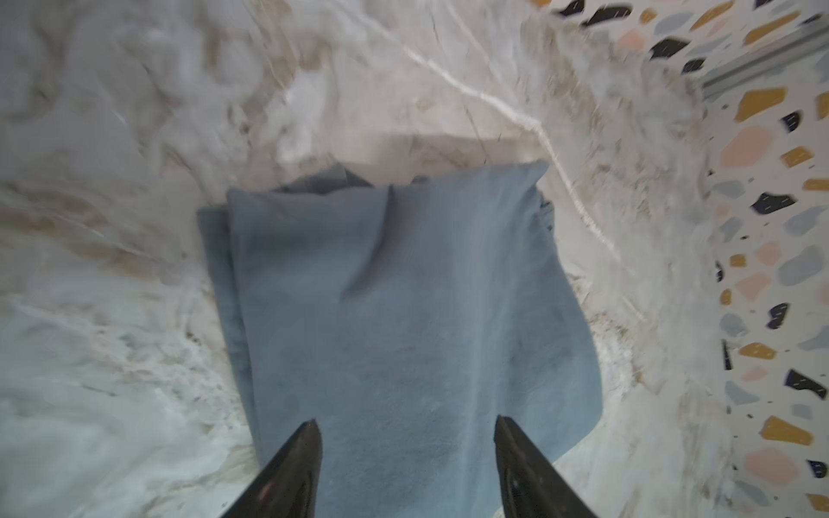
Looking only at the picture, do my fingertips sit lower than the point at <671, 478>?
no
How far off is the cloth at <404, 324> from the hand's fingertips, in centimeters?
7.6
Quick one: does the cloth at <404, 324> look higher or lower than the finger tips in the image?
higher
